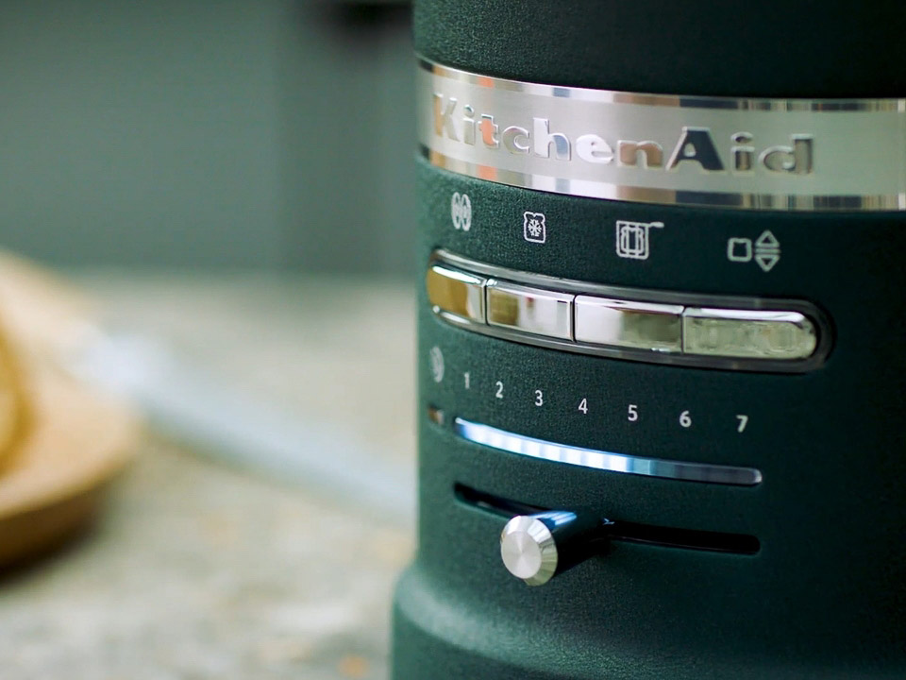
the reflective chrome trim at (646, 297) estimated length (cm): 8.7
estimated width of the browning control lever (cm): 1.4
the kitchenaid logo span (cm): 8.0
